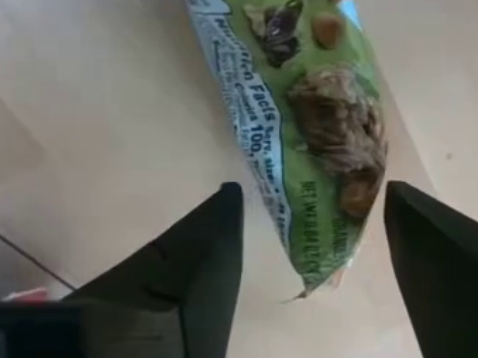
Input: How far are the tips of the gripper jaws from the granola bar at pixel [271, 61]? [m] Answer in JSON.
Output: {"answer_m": 0.039}
